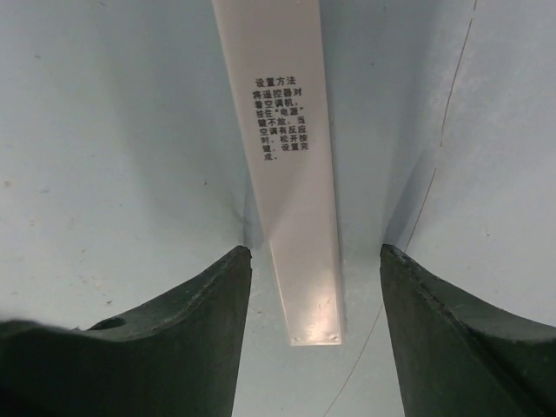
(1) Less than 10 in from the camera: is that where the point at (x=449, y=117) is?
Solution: yes
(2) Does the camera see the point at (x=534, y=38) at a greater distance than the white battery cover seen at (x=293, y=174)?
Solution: no
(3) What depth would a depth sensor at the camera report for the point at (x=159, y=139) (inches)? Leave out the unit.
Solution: 5
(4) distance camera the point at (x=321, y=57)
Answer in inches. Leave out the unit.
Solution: 4
